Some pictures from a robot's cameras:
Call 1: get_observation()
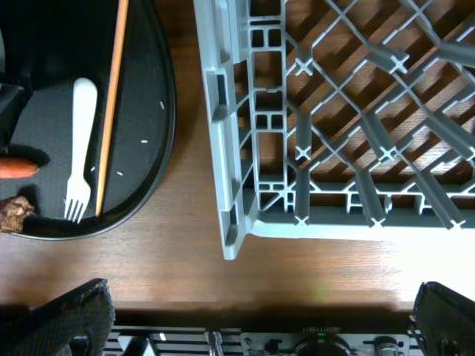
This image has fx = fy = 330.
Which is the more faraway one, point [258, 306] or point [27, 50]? point [258, 306]
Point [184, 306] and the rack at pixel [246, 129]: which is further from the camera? point [184, 306]
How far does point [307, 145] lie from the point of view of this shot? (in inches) 8.4
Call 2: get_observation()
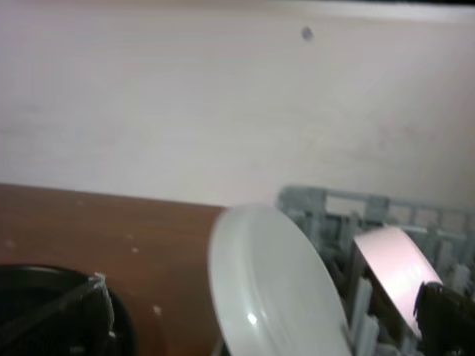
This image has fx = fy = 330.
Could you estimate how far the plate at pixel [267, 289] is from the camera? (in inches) 8.6
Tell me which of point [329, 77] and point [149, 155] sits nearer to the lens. point [329, 77]
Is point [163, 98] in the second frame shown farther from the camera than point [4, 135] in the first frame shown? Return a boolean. true
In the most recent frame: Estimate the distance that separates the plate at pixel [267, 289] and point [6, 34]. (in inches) 27.6
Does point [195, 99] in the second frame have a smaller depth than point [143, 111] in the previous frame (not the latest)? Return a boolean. false
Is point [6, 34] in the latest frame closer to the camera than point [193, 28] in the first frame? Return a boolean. false
